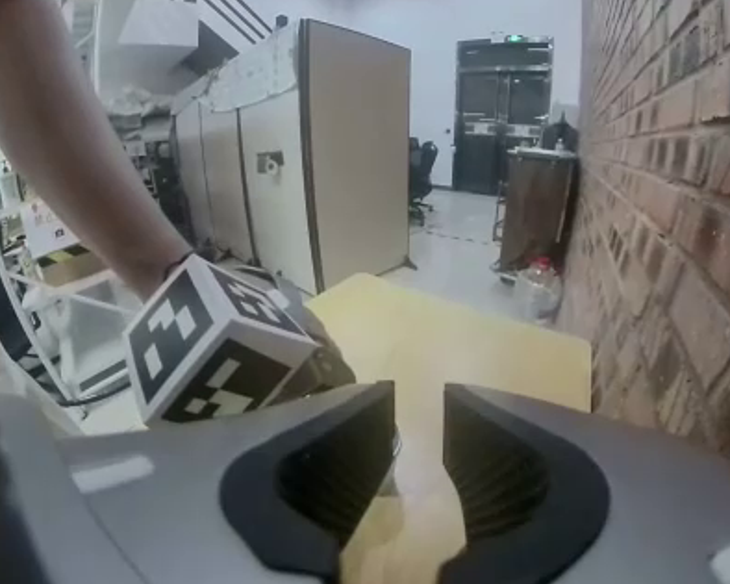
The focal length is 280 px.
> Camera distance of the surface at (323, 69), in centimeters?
around 134.2 cm
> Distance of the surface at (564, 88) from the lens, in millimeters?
around 3226 mm
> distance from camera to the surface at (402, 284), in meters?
around 2.242 m
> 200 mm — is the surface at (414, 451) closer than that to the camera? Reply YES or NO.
NO
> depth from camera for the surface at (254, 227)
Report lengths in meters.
around 2.345 m
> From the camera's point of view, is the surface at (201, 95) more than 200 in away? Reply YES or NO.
NO
